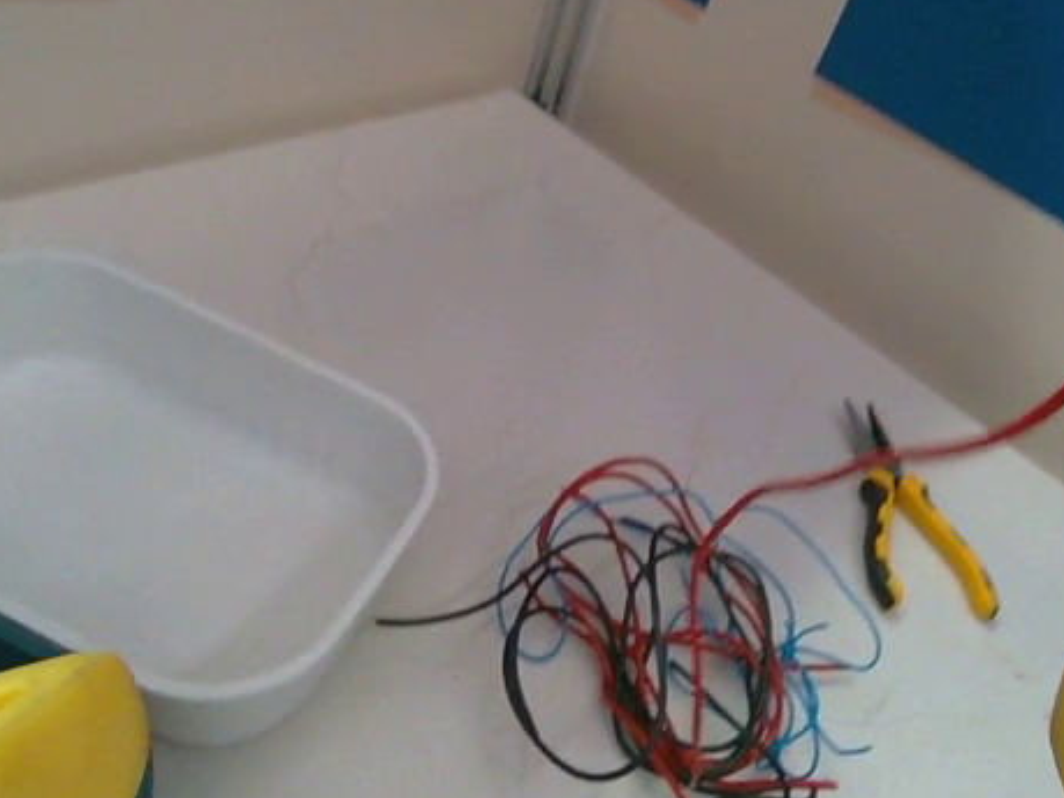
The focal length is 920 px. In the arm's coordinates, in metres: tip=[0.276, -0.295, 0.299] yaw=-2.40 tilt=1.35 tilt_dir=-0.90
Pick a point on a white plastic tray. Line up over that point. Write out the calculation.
White plastic tray: pixel (107, 462)
Going straight down, the gripper lands: below the picture
Offset right in the picture ≈ -0.160 m
Offset up in the picture ≈ 0.249 m
Picture right, in the arm's axes = (cos(yaw), sin(yaw)) = (cos(-2.40), sin(-2.40)) = (-0.737, -0.675)
Picture up, in the arm's axes = (-sin(yaw), cos(yaw)) = (0.675, -0.737)
Move = offset right × picture right + offset up × picture up = -0.160 × (-0.737, -0.675) + 0.249 × (0.675, -0.737) = (0.286, -0.076) m
Goal = tip + move = (0.276, -0.295) + (0.286, -0.076) = (0.562, -0.371) m
Length of the move = √(0.286² + (-0.076)²) = 0.296 m
Already lined up (within 0.02 m)? 0.296 ≥ 0.02, so no
